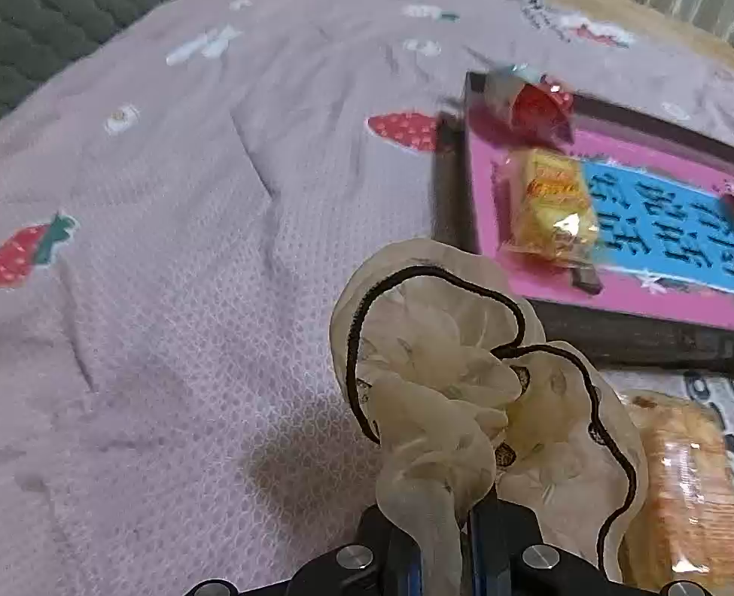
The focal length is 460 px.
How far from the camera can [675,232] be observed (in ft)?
0.834

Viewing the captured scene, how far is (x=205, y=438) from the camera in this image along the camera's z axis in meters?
0.150

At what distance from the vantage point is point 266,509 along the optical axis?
0.442ft

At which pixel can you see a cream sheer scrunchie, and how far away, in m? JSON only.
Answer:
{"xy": [460, 387], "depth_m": 0.098}

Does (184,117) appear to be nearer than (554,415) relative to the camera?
No

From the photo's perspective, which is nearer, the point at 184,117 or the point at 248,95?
the point at 184,117

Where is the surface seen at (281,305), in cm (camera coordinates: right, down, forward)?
(-3.6, 0.3, 19.4)

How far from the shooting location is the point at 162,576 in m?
0.117

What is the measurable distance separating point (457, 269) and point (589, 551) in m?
0.077

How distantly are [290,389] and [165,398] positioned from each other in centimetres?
4.9

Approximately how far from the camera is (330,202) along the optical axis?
0.804 feet

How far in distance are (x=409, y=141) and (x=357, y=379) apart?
23.4cm

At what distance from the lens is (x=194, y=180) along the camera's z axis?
251 millimetres

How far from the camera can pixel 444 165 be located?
281 mm

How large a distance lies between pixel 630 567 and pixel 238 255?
0.674 feet

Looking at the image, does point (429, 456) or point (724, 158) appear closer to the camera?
point (429, 456)

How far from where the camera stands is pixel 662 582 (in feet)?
0.338

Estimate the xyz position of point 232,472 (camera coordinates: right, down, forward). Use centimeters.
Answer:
(-4.6, 5.6, 14.3)
